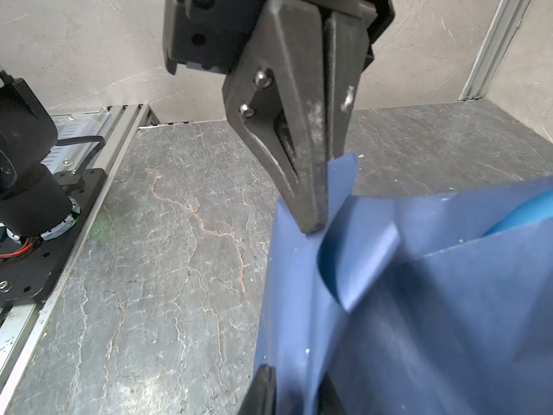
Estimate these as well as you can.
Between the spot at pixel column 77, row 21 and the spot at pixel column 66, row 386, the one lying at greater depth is the spot at pixel column 77, row 21.
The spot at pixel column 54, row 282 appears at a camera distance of 11.5 inches.
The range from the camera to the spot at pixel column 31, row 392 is 8.8 inches.
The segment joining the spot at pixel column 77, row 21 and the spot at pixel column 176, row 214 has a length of 15.2 inches.
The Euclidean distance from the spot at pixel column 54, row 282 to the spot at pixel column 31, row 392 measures 4.0 inches.
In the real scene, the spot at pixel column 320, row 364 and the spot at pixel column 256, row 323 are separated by 7.6 inches, point to point.
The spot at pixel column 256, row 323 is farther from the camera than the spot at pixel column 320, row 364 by 7.1 inches.
